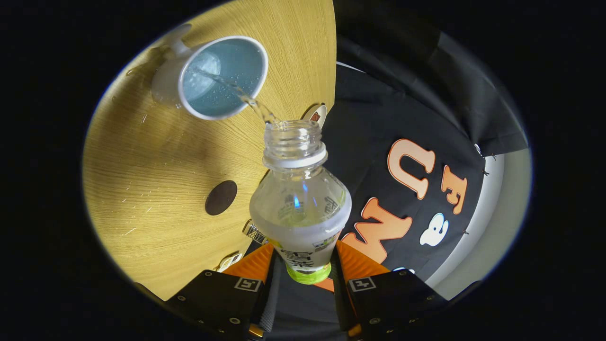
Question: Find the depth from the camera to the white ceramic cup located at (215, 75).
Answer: Estimated at 113 mm.

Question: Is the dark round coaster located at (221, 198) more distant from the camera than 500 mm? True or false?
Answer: False

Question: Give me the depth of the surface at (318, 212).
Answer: The camera is 75 mm from the surface at (318, 212).

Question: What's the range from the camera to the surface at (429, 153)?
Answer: Maybe 682 mm.

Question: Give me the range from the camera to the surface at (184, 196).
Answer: The depth is 184 mm.

